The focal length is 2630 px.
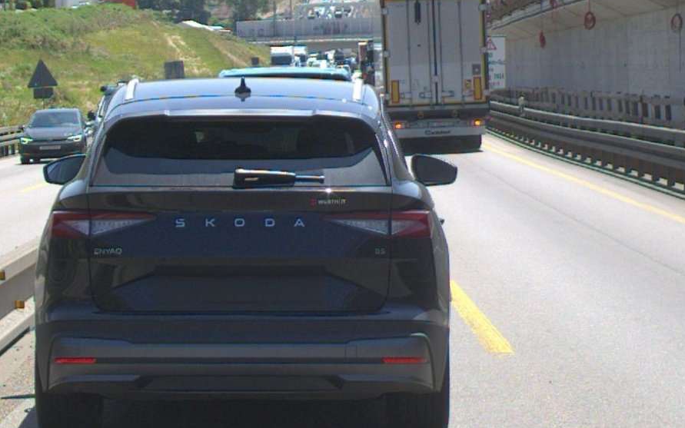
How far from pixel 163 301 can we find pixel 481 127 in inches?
2134

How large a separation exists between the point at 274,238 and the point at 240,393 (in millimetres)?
649

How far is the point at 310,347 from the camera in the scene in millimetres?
10530

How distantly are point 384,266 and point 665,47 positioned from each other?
63.2m

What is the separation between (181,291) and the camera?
34.6ft

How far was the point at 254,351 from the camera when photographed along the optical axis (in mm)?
10424

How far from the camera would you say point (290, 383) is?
411 inches

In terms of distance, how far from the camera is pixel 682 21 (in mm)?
69052

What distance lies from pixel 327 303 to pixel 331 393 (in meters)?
0.39

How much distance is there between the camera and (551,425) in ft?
40.3

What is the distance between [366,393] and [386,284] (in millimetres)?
445

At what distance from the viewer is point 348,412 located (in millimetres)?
10796

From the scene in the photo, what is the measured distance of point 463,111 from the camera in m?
64.5

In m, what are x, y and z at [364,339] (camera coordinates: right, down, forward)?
(0.09, 0.50, 10.54)

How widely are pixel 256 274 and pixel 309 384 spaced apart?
48 centimetres

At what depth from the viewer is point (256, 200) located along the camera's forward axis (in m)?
10.5

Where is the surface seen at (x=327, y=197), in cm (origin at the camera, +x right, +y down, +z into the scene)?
(-6, -7, 1054)

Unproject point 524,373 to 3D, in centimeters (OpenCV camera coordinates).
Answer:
(100, 87, 1460)
